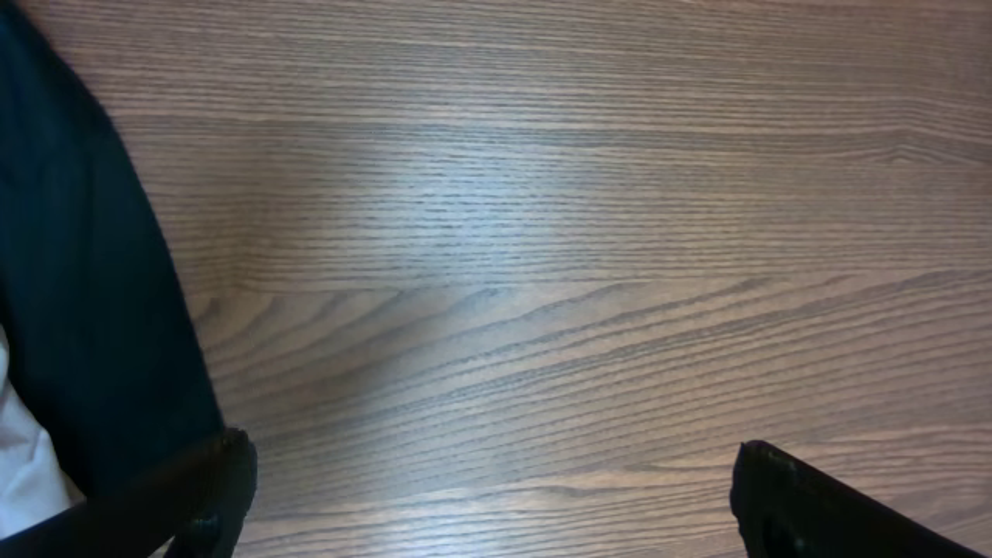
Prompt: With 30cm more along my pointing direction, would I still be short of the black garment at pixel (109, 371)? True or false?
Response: false

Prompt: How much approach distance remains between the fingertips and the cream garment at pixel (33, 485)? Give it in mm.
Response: 83mm

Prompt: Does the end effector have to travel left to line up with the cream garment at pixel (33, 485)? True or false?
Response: true

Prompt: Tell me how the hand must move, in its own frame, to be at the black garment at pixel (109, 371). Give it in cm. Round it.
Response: left by 18cm; down by 7cm; forward by 12cm

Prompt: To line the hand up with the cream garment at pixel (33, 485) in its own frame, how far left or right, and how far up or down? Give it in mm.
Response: left by 199mm; down by 101mm

